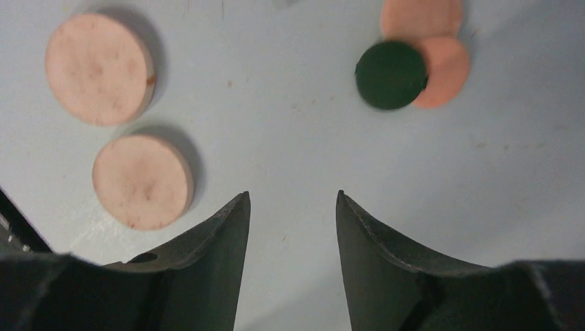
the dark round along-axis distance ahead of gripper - 113 mm
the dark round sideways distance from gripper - 73 mm right
